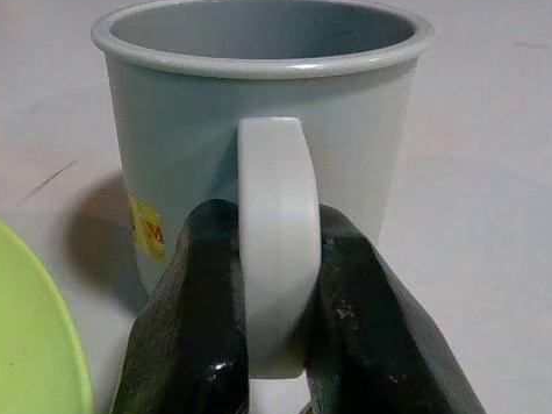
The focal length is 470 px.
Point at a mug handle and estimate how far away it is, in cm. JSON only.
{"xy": [278, 191], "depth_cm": 7.3}
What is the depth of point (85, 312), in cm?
14.4
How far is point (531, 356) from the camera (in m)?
0.126
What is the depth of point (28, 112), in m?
0.249
